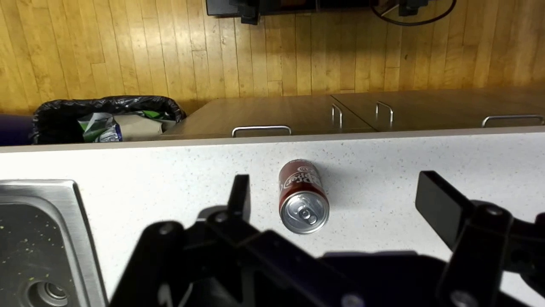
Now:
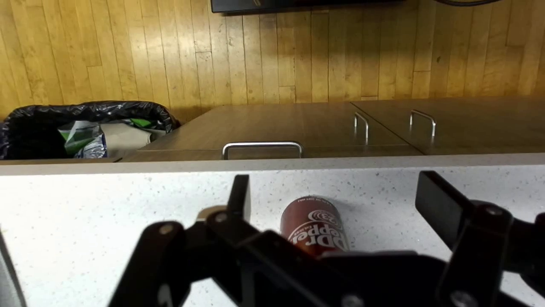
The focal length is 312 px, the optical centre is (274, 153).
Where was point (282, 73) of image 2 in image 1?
[271, 70]
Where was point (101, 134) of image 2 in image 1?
[114, 125]
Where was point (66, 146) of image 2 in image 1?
[84, 135]
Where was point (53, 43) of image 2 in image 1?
[58, 42]
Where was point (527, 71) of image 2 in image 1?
[481, 67]
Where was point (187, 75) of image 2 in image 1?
[184, 71]
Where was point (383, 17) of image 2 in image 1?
[358, 20]
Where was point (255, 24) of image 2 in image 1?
[246, 25]
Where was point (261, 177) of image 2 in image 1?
[264, 147]
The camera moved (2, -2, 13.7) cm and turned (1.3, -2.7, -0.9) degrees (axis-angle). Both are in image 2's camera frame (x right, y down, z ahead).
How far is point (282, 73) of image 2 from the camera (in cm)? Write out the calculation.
Match in image 1: (271, 70)
Lens distortion: small
Without the rotation = (271, 70) rotated by (-1.3, 2.7, 0.9) degrees = (287, 78)
Shift in x = 287 - 282 = 5 px, too small to triangulate
Depth by eye: about 107.2 cm
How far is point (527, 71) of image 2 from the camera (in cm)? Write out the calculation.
Match in image 1: (481, 67)
Lens distortion: small
Without the rotation = (481, 67) rotated by (-1.3, 2.7, 0.9) degrees = (503, 75)
Shift in x = 503 - 527 = -24 px
Pixels from centre = 503 - 274 = 229 px
Depth = (focal length * move right - pixels from centre * move ahead) / shift = (312 * 2 - 229 * 13.7) / (-24) = (624 - 3137.3) / (-24) = -2513.3 / (-24) = 104.7 cm
